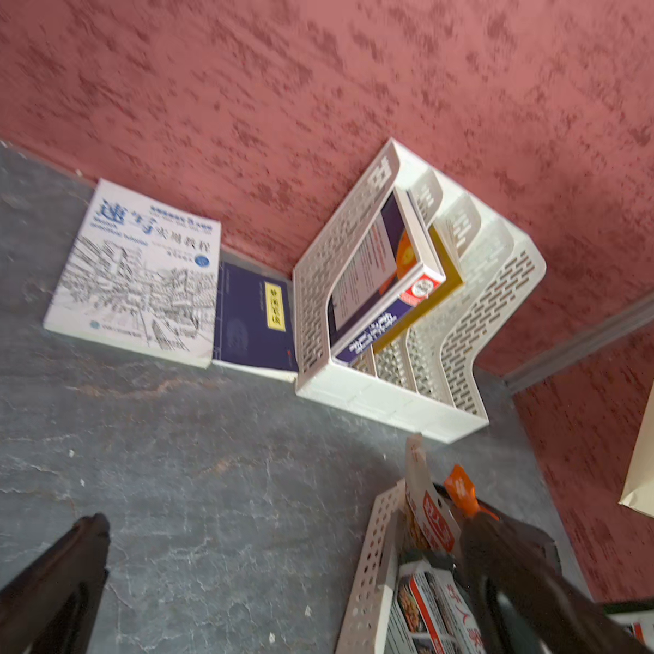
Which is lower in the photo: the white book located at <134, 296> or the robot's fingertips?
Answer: The robot's fingertips
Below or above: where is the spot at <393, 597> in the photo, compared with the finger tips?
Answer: Below
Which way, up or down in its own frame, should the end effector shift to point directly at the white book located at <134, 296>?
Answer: Down
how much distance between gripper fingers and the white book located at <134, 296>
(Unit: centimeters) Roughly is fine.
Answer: About 43 cm
